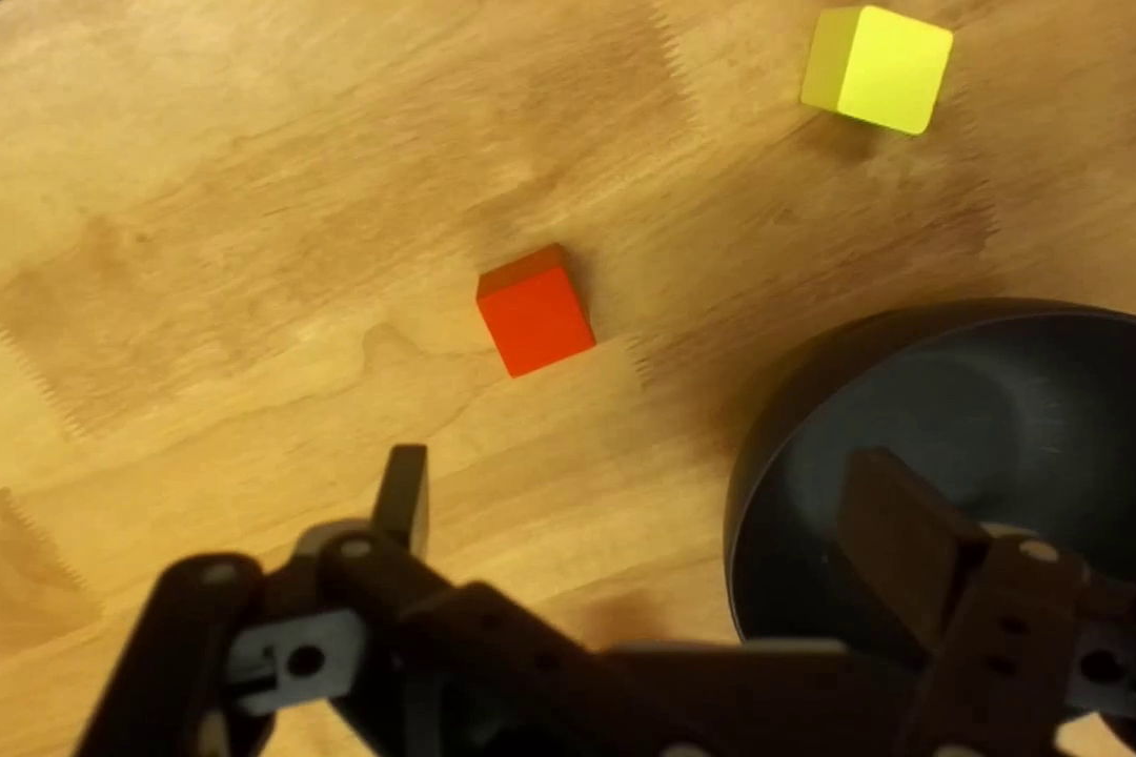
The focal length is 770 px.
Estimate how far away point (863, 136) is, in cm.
26.4
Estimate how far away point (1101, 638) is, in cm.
11.1
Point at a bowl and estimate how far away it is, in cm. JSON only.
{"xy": [948, 399], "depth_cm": 29.8}
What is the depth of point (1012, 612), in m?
0.094
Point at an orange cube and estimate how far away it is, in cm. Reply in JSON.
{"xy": [535, 321], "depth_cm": 26.5}
